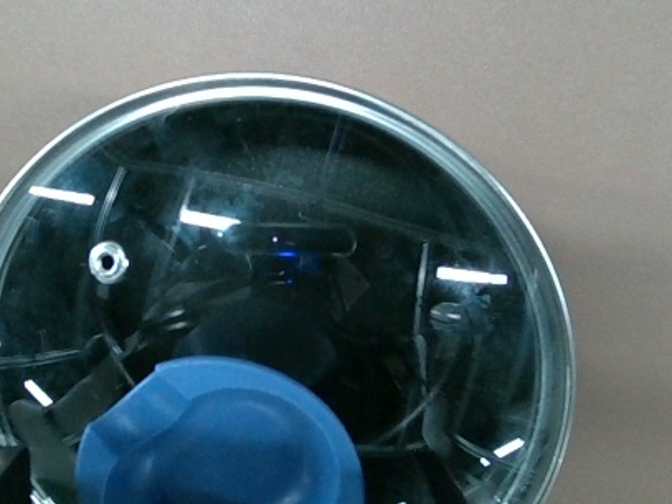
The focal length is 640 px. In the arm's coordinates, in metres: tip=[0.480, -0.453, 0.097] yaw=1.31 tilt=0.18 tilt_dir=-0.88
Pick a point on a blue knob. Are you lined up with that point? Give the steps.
Blue knob: pixel (220, 476)
Spot straight below the gripper: (220, 462)
Gap right in the image ≈ 0.004 m
Gap up in the image ≈ 0.015 m (measured in the arm's xy plane; from this camera angle, the point appears below the landing spot)
Image right, in the arm's axes = (cos(yaw), sin(yaw)) = (cos(1.31), sin(1.31)) = (0.258, 0.966)
Image up, in the arm's axes = (-sin(yaw), cos(yaw)) = (-0.966, 0.258)
Move = gap right × image right + gap up × image up = 0.004 × (0.258, 0.966) + 0.015 × (-0.966, 0.258) = (-0.013, 0.008) m
Goal = tip + move = (0.480, -0.453) + (-0.013, 0.008) = (0.467, -0.445) m
Distance to move = √((-0.013)² + 0.008²) = 0.015 m
Lined up (within 0.02 m)? 0.015 < 0.02, so yes
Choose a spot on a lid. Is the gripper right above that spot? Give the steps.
Lid: pixel (279, 222)
Spot straight below the gripper: (220, 462)
Gap right in the image ≈ 0.014 m
Gap up in the image ≈ 0.057 m
Image right, in the arm's axes = (cos(yaw), sin(yaw)) = (cos(1.31), sin(1.31)) = (0.258, 0.966)
Image up, in the arm's axes = (-sin(yaw), cos(yaw)) = (-0.966, 0.258)
Move = gap right × image right + gap up × image up = 0.014 × (0.258, 0.966) + 0.057 × (-0.966, 0.258) = (-0.051, 0.028) m
Goal = tip + move = (0.480, -0.453) + (-0.051, 0.028) = (0.429, -0.425) m
Distance to move = √((-0.051)² + 0.028²) = 0.058 m
Lined up (within 0.02 m)? 0.058 ≥ 0.02, so no
